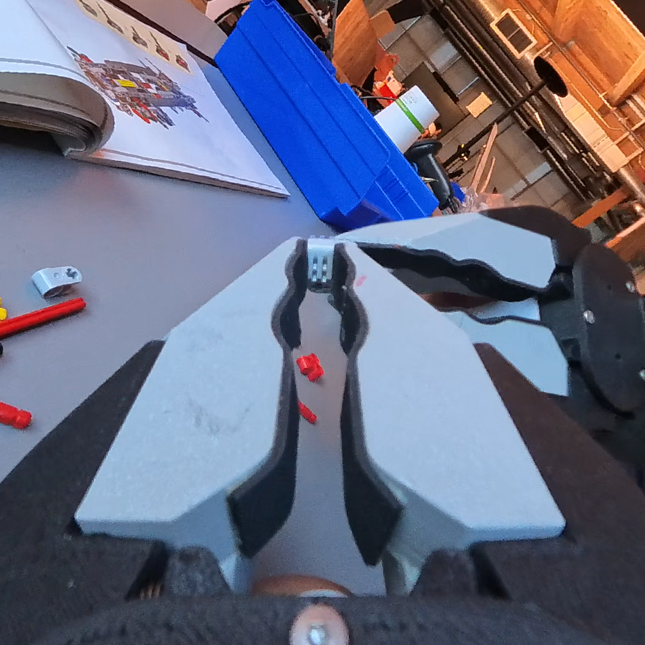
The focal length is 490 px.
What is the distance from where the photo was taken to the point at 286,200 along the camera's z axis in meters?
0.480

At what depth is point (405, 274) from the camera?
17.9 cm

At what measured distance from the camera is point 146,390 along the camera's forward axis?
85mm

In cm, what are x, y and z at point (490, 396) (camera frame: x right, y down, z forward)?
(2.8, 1.2, 8.4)

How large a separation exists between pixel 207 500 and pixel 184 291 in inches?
7.38

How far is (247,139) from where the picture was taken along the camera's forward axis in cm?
48.3

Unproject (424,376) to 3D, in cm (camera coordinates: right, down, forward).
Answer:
(1.8, 0.9, 8.7)

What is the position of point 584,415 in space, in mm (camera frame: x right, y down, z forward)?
(103, 35, 195)

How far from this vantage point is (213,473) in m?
0.072

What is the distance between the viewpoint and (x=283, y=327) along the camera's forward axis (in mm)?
103

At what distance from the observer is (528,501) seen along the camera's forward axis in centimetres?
6.8

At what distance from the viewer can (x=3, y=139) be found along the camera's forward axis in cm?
20.4

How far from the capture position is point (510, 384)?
0.086m
